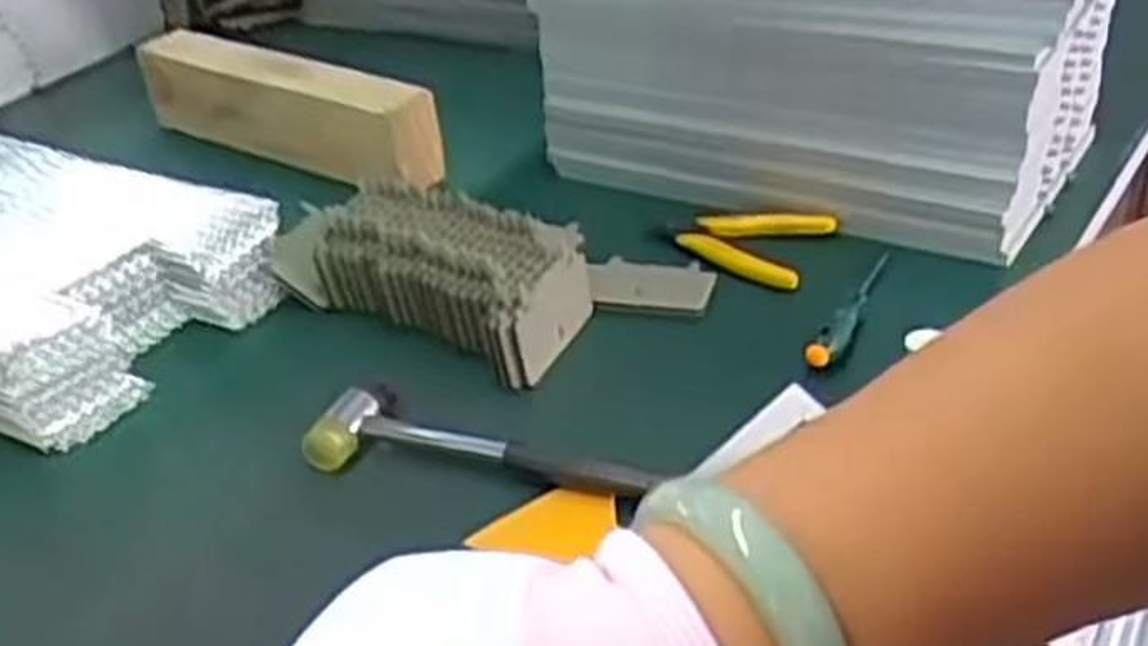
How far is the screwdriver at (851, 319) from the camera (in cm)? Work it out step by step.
Opposite edges: (891, 256), (805, 359)
Physical span parallel to the image plane ≈ 7.7 cm
Span in pixels = √((891 − 805)² + (359 − 256)²) = 134 px
Focal length ≈ 1210 px
Distance from the camera = focal length × physical span ÷ span in pixels = 1210 × 7.7 ÷ 134 = 69.5 cm
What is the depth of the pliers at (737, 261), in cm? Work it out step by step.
Opposite edges: (672, 233), (835, 233)
Physical span parallel to the image plane ≈ 10.0 cm
Span in pixels = 835 − 672 = 163 px
Distance from the camera = focal length × physical span ÷ span in pixels = 1210 × 10.0 ÷ 163 = 74.2 cm
